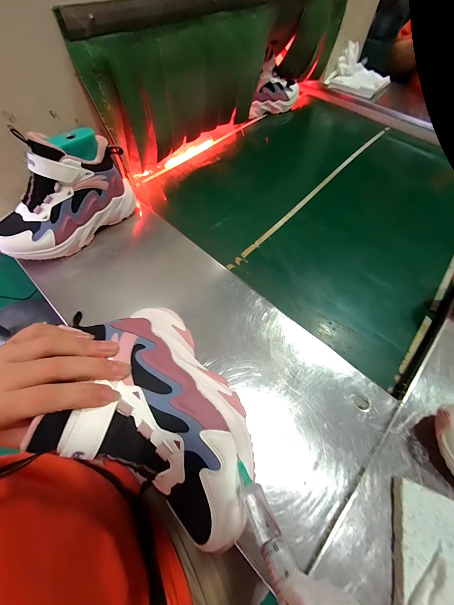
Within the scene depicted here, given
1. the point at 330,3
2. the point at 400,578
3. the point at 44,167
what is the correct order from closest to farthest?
1. the point at 400,578
2. the point at 44,167
3. the point at 330,3

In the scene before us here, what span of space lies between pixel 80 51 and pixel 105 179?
16.4 centimetres

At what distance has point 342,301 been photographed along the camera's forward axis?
42.6 cm

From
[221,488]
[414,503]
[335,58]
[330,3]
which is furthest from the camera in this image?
[335,58]

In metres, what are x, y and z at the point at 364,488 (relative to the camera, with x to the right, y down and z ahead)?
(0.145, 0.197, 0.258)

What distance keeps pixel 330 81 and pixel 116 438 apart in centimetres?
111.2

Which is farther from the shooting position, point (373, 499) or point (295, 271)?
point (295, 271)

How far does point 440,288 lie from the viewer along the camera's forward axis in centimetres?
43.5

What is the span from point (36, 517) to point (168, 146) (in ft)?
2.016

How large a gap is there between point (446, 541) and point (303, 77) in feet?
3.508

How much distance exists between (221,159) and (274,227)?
259mm

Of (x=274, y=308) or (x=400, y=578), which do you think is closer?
(x=400, y=578)

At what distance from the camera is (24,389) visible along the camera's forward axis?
17.1cm

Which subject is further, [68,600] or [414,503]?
[414,503]

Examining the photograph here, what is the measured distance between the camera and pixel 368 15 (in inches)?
30.58

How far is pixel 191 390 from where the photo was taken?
0.222 m

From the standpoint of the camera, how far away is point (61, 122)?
1.245 feet

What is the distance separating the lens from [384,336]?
387mm

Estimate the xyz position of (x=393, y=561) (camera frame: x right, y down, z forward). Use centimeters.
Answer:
(15.6, 24.3, 22.7)

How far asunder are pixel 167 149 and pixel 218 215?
179 mm

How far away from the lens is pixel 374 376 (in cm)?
35.6

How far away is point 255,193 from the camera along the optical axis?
3.241 feet

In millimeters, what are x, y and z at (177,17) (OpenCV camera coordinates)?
(-83, -478, 407)
